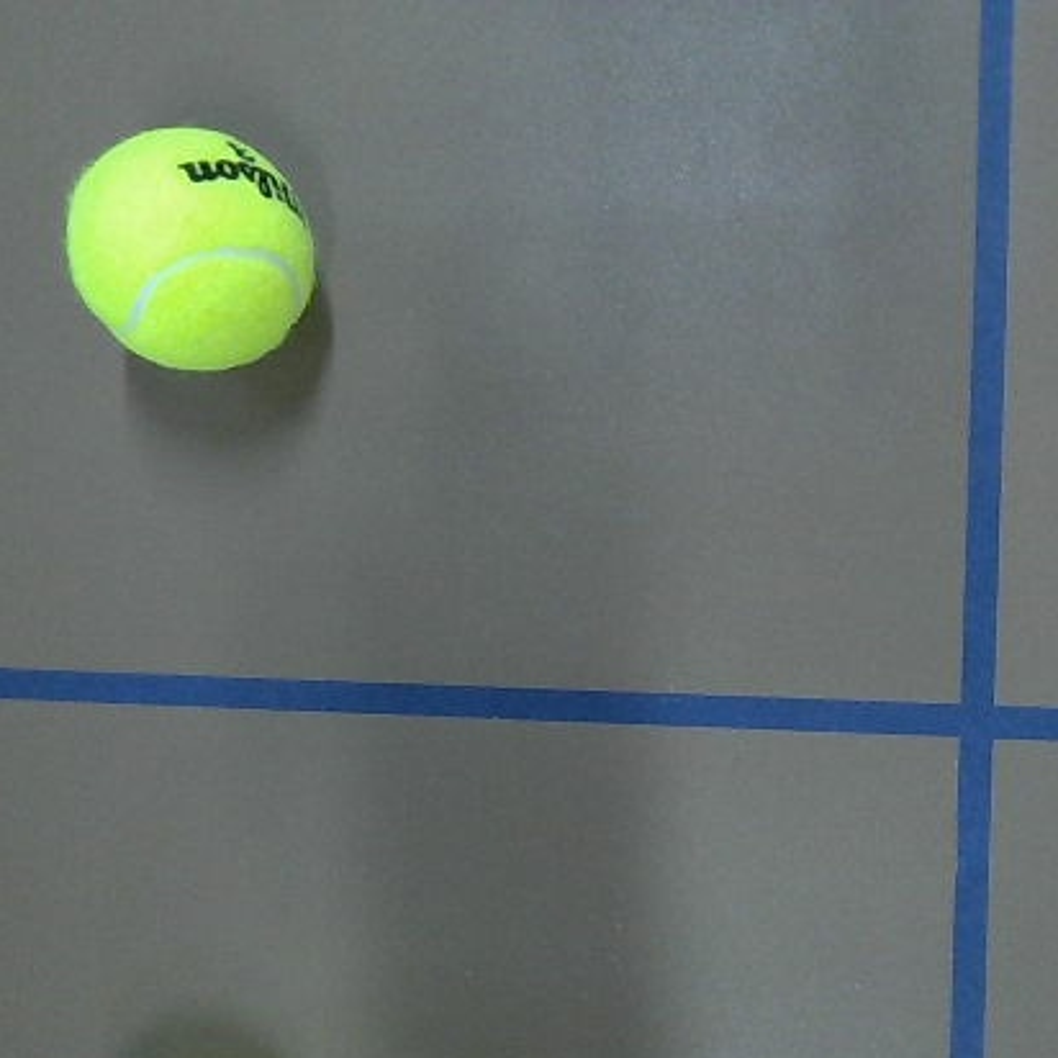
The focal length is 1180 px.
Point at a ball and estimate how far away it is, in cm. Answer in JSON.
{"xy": [188, 237], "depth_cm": 32.4}
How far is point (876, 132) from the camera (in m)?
0.371
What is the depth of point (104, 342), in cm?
38.9
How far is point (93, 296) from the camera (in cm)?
33.4
